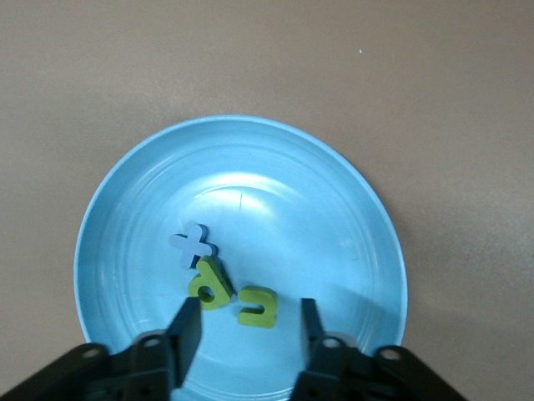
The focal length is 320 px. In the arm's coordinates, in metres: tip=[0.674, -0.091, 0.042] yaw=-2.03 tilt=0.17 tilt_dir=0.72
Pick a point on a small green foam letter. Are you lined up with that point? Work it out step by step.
Small green foam letter: at (262, 317)
Where the gripper would land: (261, 304)
Gap right in the picture ≈ 0.000 m
Gap up in the picture ≈ -0.008 m
Picture right, in the arm's axes = (cos(yaw), sin(yaw)) = (cos(-2.03), sin(-2.03)) = (-0.443, -0.896)
Picture up, in the arm's axes = (-sin(yaw), cos(yaw)) = (0.896, -0.443)
Move = gap right × picture right + gap up × picture up = 0.000 × (-0.443, -0.896) + (-0.008) × (0.896, -0.443) = (-0.007, 0.004) m
Target = tip + move = (0.674, -0.091) + (-0.007, 0.004) = (0.667, -0.087) m
Distance to move = √((-0.007)² + 0.004²) = 0.008 m
Lined up (within 0.02 m)? 0.008 < 0.02, so yes
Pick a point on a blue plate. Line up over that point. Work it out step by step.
Blue plate: at (299, 225)
Where the gripper would land: (261, 304)
Gap right in the picture ≈ 0.023 m
Gap up in the picture ≈ 0.047 m
Picture right, in the arm's axes = (cos(yaw), sin(yaw)) = (cos(-2.03), sin(-2.03)) = (-0.443, -0.896)
Picture up, in the arm's axes = (-sin(yaw), cos(yaw)) = (0.896, -0.443)
Move = gap right × picture right + gap up × picture up = 0.023 × (-0.443, -0.896) + 0.047 × (0.896, -0.443) = (0.032, -0.041) m
Target = tip + move = (0.674, -0.091) + (0.032, -0.041) = (0.706, -0.132) m
Distance to move = √(0.032² + (-0.041)²) = 0.052 m
Lined up before the move (within 0.02 m)? 0.052 ≥ 0.02, so no
